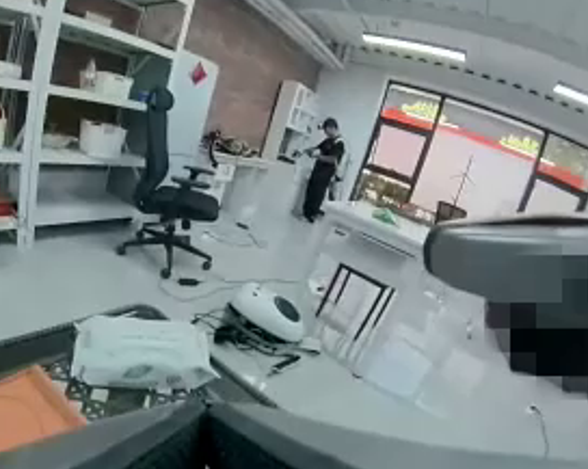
Q1. Note to self: check how much farther the office chair at (180, 210) is from the camera than the spot at pixel (42, 385). In m, please.
A1. 1.7 m

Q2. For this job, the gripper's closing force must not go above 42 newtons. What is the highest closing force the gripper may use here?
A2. The gripper may use at most 42 newtons of closing force.

Q3. Along the viewing direction, how far away is the spot at pixel (223, 271) in m?
A3. 2.4 m

Q4. Which object, the spot at pixel (202, 78) or the spot at pixel (403, 169), has more distance to the camera?
A4. The spot at pixel (403, 169)

Q5. Could you check which is nearer to the camera, the spot at pixel (264, 11) or the spot at pixel (351, 249)?
A5. The spot at pixel (351, 249)

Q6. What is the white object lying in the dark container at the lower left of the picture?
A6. It is a soft white plastic packet that looks like a pack of wipes.

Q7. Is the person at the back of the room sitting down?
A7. No, the person is standing.

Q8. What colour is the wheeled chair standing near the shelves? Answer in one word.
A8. Black

